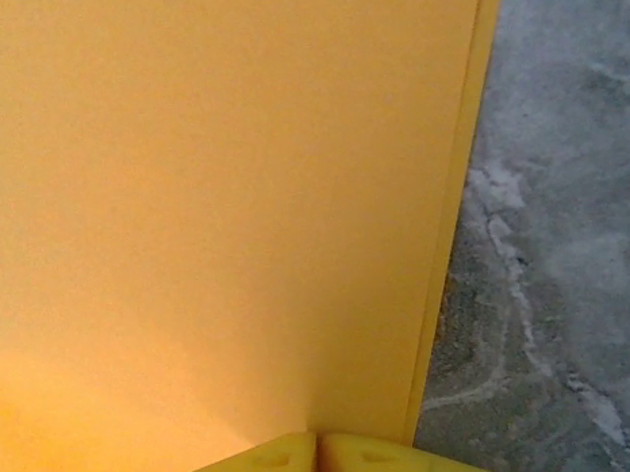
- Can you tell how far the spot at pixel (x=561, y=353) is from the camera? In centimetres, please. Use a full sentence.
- The z-distance from the camera to the spot at pixel (x=561, y=353) is 6.7 cm.
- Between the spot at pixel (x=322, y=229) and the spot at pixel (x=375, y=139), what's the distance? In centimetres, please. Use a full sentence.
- The vector from the spot at pixel (x=322, y=229) to the spot at pixel (x=375, y=139) has a length of 1.5 cm.
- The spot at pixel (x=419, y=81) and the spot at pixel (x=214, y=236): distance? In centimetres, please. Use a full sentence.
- The distance of the spot at pixel (x=419, y=81) from the spot at pixel (x=214, y=236) is about 3.9 cm.
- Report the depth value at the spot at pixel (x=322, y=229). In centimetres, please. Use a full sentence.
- From the viewpoint of this photo, the spot at pixel (x=322, y=229) is 7.5 cm away.
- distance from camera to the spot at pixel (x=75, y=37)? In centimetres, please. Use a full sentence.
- From the viewpoint of this photo, the spot at pixel (x=75, y=37) is 8.2 cm away.
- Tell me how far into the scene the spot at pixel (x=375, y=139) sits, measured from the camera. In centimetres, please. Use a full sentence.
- The spot at pixel (x=375, y=139) has a depth from the camera of 6.8 cm.
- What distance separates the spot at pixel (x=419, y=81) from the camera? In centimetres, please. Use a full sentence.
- Seen from the camera, the spot at pixel (x=419, y=81) lies at a depth of 6.3 cm.
